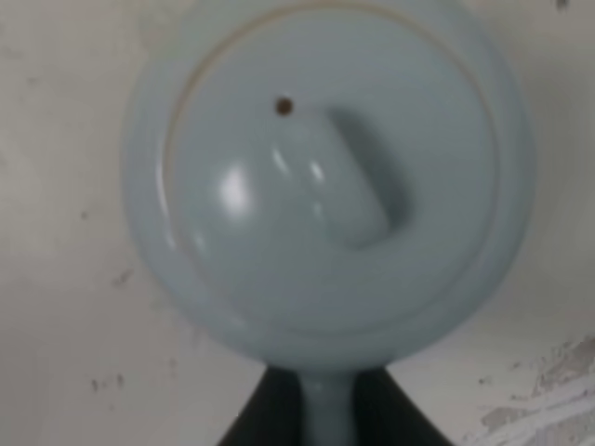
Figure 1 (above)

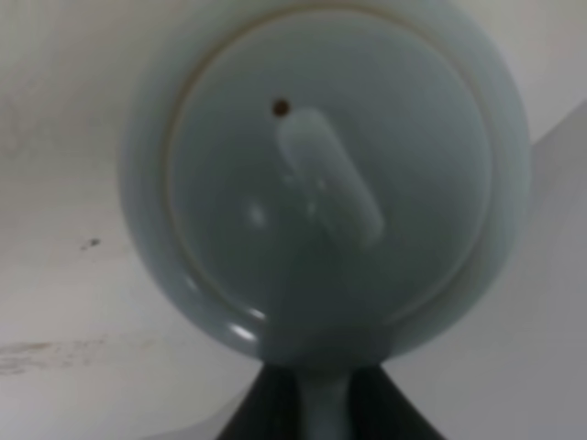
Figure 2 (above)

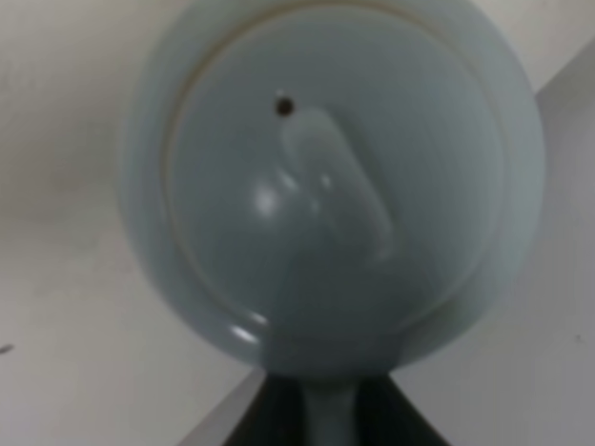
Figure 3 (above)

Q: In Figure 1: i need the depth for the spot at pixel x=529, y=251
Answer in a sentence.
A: The spot at pixel x=529, y=251 has a depth from the camera of 8.7 inches.
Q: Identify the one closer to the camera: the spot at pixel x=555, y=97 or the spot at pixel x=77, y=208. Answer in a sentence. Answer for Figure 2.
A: Comparing the spot at pixel x=555, y=97 and the spot at pixel x=77, y=208, the smaller distance from the camera belongs to the spot at pixel x=77, y=208.
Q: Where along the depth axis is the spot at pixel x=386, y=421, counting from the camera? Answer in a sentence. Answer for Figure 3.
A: Relative to the camera, the spot at pixel x=386, y=421 sits at a depth of 3.6 inches.
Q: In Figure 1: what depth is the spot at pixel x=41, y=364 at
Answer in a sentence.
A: The distance from the camera to the spot at pixel x=41, y=364 is 8.9 inches.
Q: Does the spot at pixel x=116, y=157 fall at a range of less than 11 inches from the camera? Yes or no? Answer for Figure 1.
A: Yes
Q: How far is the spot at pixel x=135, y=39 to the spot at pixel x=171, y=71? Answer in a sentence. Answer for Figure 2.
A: The real-world distance between the spot at pixel x=135, y=39 and the spot at pixel x=171, y=71 is approximately 0.9 inches.
